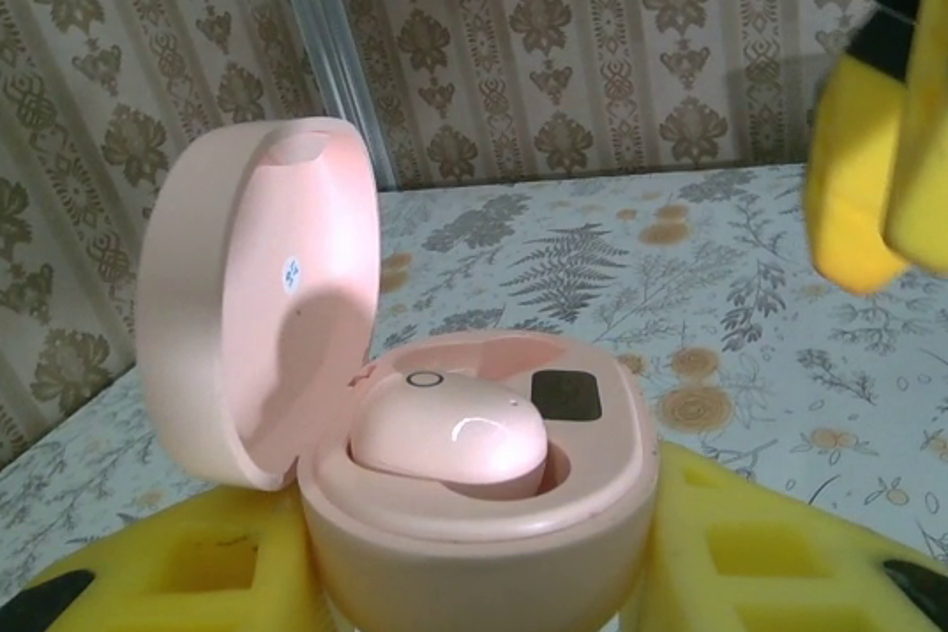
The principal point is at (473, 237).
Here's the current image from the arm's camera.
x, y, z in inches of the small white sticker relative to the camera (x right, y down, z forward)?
(-0.9, 0.2, 3.5)

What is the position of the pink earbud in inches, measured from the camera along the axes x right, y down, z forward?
(-0.1, 0.8, 2.7)

